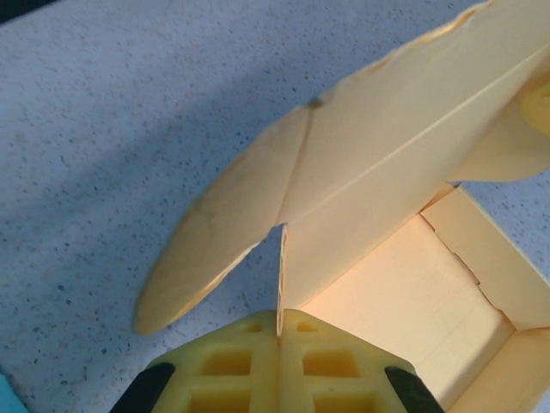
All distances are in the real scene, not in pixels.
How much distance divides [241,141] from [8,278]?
18.9 centimetres

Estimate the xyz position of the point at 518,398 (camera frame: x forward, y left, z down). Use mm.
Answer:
(178, -130, 103)

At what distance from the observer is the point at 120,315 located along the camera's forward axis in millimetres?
212

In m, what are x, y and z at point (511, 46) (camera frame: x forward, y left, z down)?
(0.097, -0.069, -0.046)

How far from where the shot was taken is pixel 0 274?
0.716ft

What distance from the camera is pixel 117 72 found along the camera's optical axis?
30.5 cm

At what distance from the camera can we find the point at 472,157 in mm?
163

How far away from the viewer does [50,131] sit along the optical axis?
272 millimetres

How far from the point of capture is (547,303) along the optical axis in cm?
19.6

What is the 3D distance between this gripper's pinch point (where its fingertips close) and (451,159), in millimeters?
107

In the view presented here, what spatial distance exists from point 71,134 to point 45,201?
0.203ft

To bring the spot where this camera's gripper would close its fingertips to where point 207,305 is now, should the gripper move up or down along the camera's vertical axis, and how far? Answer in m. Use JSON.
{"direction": "down", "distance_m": 0.031}

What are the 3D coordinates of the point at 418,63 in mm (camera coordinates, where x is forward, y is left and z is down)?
(69, -30, -30)

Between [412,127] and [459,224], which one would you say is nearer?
[412,127]

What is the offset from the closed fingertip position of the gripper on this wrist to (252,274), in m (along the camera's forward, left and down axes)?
(0.136, 0.017, 0.012)

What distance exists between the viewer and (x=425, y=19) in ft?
1.21

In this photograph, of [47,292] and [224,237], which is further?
[47,292]

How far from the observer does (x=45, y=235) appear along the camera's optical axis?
0.23 meters

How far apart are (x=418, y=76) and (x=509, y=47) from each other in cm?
4.6

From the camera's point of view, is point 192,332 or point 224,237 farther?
point 192,332

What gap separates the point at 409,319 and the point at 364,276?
3.8cm

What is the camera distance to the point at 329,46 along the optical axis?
338mm

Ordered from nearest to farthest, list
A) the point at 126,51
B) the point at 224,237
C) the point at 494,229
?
the point at 224,237
the point at 494,229
the point at 126,51

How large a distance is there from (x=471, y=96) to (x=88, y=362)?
235mm

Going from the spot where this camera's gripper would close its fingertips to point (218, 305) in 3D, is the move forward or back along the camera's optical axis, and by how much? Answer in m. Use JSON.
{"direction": "forward", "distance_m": 0.125}

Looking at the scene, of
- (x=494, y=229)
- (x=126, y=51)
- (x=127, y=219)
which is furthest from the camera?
(x=126, y=51)

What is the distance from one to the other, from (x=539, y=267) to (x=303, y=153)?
0.876ft
